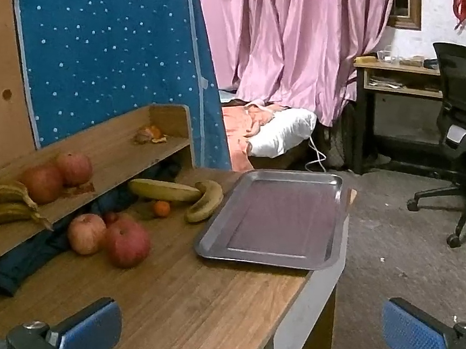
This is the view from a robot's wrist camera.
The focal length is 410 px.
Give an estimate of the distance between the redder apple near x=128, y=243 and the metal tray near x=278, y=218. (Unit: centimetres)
24.5 centimetres
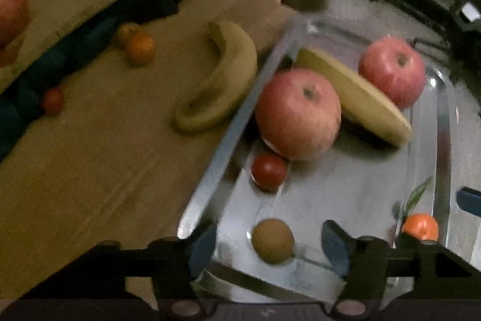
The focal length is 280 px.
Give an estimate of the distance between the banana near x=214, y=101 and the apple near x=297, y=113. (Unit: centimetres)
6.8 centimetres
